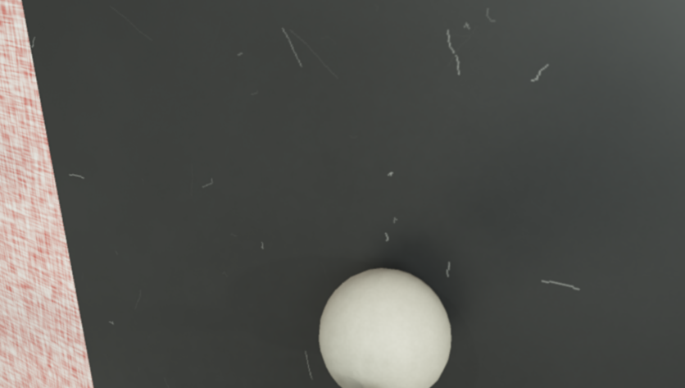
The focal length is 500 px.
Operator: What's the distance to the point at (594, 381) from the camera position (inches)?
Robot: approximately 6.3 in
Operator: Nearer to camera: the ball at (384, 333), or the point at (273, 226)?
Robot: the ball at (384, 333)
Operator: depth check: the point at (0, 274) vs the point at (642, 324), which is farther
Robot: the point at (0, 274)
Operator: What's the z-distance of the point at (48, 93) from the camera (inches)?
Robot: approximately 9.5 in
